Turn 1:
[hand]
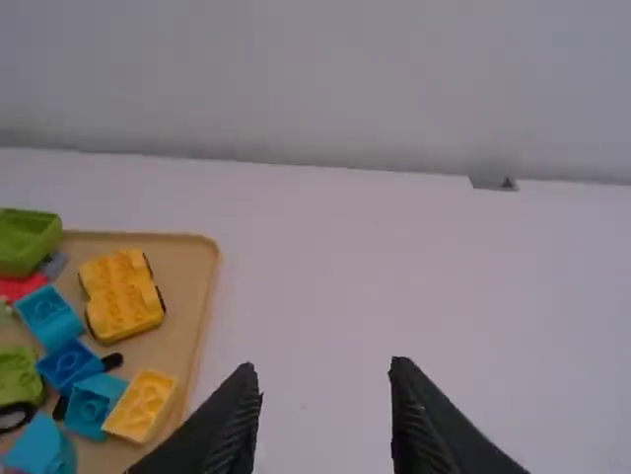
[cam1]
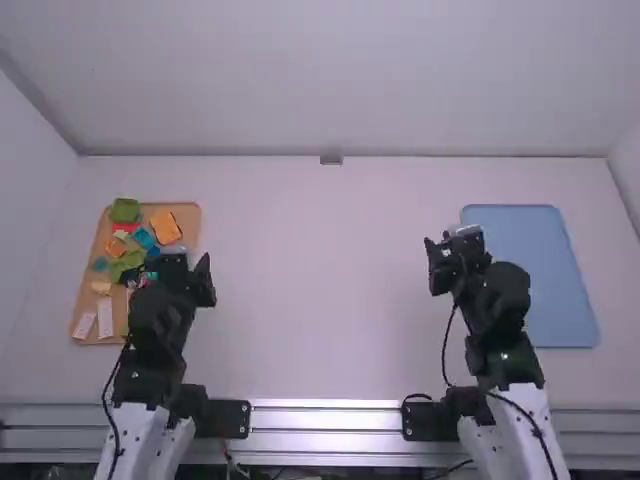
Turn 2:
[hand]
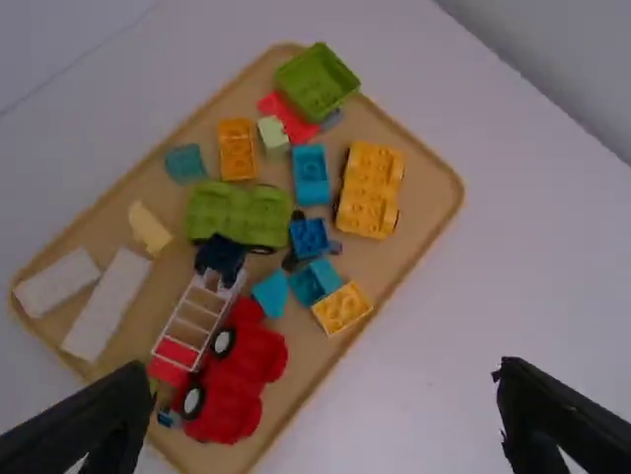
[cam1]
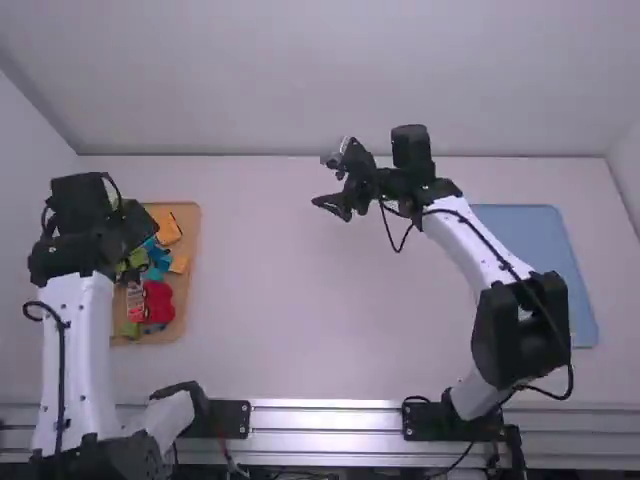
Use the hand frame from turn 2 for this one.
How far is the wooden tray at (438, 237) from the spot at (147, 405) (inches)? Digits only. 13.6
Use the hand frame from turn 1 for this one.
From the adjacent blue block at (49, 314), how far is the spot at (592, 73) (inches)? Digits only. 25.9
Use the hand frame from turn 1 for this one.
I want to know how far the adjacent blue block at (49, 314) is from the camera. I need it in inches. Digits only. 12.8
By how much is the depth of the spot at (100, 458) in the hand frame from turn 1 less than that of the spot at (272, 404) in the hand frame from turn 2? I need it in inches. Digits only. 2.8
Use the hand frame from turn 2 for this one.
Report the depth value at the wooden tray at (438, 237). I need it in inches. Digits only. 15.6
